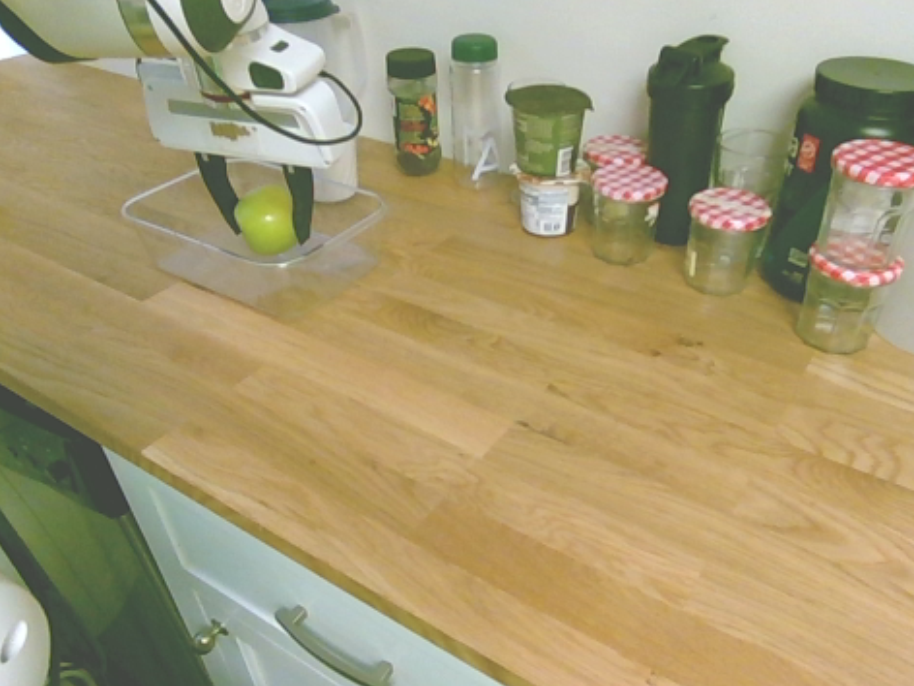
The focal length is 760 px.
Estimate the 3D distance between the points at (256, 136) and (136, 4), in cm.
19.2
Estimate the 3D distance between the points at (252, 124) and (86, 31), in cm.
17.7
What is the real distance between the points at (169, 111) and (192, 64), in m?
0.091
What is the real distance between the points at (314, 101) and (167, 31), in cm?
15.0
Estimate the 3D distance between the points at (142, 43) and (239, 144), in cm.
17.4
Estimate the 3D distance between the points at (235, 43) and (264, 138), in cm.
9.3
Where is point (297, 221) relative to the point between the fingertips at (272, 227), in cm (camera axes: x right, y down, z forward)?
3.5, 0.0, -3.0
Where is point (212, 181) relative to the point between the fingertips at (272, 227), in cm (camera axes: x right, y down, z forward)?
-5.2, -4.2, -3.5
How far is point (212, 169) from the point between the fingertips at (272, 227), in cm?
8.3
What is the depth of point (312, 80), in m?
0.696
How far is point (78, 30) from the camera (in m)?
0.556
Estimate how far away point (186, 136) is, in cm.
75.1
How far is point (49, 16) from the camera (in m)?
0.547
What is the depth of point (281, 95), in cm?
68.1
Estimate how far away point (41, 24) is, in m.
0.552
